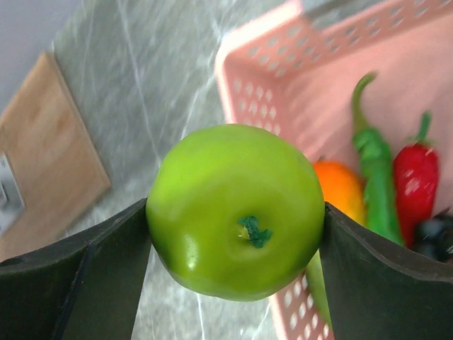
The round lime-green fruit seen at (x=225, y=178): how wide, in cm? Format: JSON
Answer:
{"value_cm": 6.8}
